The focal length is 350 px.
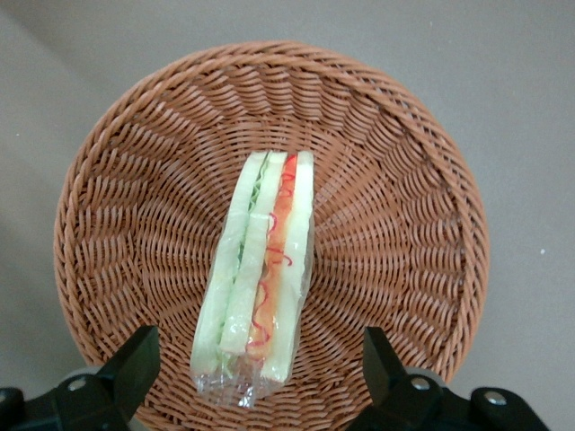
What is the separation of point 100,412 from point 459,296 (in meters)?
0.214

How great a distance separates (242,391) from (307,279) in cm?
6.7

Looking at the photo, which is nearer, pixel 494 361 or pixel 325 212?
pixel 325 212

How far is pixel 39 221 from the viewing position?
0.296 m

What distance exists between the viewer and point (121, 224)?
0.889 feet

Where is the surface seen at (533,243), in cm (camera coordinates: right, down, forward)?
(19.2, 1.9, 27.3)

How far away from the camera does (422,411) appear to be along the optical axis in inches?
3.61

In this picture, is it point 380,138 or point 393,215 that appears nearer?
point 380,138

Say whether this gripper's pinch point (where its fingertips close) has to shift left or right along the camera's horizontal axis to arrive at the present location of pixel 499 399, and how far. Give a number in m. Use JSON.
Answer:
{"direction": "right", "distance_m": 0.069}

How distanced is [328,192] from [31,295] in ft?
0.903

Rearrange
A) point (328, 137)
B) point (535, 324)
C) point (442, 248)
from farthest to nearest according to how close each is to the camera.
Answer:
1. point (535, 324)
2. point (328, 137)
3. point (442, 248)

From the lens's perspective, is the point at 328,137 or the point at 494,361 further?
the point at 494,361

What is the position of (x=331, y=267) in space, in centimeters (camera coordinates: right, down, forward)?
(3.2, 3.6, 26.7)

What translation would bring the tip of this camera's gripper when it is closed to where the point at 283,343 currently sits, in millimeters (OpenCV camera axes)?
(9, 7, 4)

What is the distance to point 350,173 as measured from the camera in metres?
0.259

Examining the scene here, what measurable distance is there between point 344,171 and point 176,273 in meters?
0.155

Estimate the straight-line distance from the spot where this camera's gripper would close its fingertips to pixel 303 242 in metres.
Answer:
0.055

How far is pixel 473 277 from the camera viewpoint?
0.219m

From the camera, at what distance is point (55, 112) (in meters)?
0.282

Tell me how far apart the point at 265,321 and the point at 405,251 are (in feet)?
0.472

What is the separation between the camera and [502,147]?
26.5cm

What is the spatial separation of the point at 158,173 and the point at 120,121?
5.6cm

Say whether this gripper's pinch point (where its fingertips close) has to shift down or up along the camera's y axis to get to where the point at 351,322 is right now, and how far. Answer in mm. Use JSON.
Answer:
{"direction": "down", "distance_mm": 30}

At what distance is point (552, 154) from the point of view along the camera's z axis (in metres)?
0.263

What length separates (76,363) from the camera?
0.312 meters

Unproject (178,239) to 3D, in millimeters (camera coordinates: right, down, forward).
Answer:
(-88, 15, 275)

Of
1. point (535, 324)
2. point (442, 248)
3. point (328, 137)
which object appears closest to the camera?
point (442, 248)
